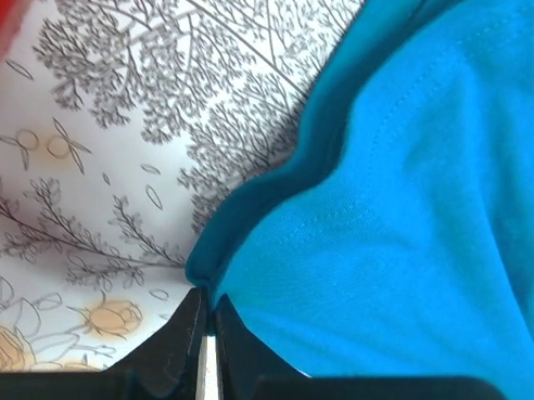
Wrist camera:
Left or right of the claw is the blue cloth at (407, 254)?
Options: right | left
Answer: right
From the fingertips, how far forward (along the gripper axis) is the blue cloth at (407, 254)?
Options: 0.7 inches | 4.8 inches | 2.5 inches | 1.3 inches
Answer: 0.7 inches
